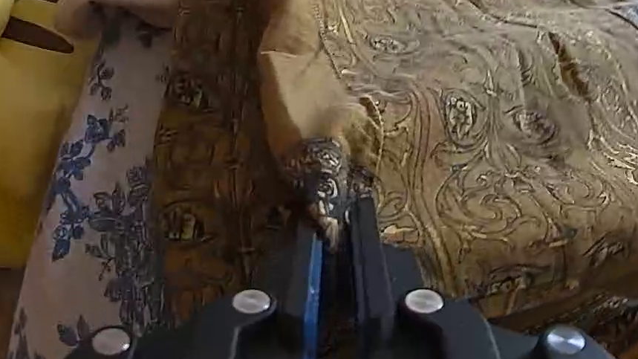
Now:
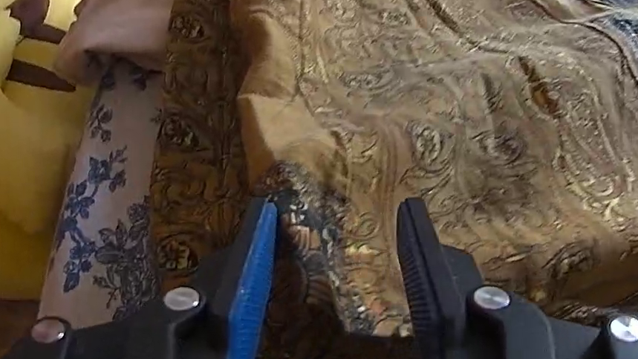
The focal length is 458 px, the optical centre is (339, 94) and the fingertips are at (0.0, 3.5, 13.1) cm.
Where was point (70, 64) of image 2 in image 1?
[73, 17]
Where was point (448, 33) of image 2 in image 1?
[471, 9]
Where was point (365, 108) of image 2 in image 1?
[395, 72]
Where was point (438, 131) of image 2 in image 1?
[471, 103]
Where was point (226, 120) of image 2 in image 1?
[238, 81]
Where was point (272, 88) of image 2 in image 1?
[294, 44]
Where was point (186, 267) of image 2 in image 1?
[192, 238]
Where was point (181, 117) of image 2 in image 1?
[191, 75]
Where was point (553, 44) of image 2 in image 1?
[581, 21]
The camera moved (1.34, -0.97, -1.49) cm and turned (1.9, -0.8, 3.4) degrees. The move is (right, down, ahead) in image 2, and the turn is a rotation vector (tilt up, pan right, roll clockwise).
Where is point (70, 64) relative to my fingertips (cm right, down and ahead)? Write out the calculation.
Match in image 1: (73, 17)
Lens distortion: too large to triangulate
Depth ≈ 24.5 cm
Right of the camera ≈ -16.4 cm
Down from the camera ≈ -1.9 cm
From the fingertips = (right, down, depth) - fingertips = (-16.4, -1.9, 24.5) - (0.0, 3.5, 13.1) = (-16.4, -5.4, 11.4) cm
Between the fingers? no
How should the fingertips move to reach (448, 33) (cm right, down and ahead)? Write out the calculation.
Match in image 1: (471, 9)
Lens distortion: too large to triangulate
Depth ≈ 29.1 cm
Right of the camera ≈ 7.1 cm
Down from the camera ≈ -4.0 cm
From the fingertips = (right, down, depth) - fingertips = (7.1, -4.0, 29.1) - (0.0, 3.5, 13.1) = (7.1, -7.5, 16.0) cm
Between the fingers? no
